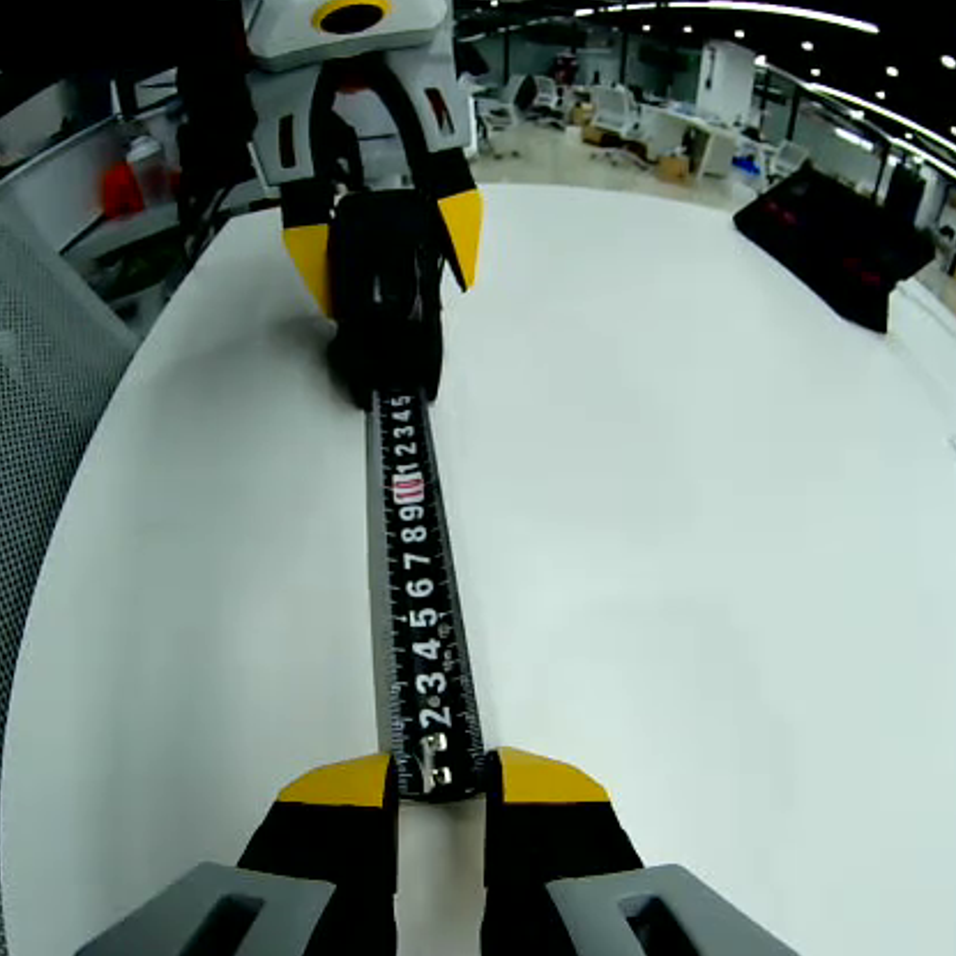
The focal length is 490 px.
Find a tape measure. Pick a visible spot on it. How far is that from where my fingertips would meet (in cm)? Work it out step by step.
Where the fingertips would meet: at (455, 733), depth ≈ 12.5 cm
Tape measure: at (434, 733), depth ≈ 11.7 cm
Forward = object depth − fingertip depth = 11.7 − 12.5 = -0.8 cm
Right of the fingertips ≈ -0.6 cm
Down from the fingertips ≈ -0.4 cm
Distance = √(forward² + right² + down²) = √((-0.8)² + (-0.6)² + (-0.4)²) = 1.1 cm
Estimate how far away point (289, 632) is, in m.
0.149
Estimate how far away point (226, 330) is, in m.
0.261
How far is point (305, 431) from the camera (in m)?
0.203
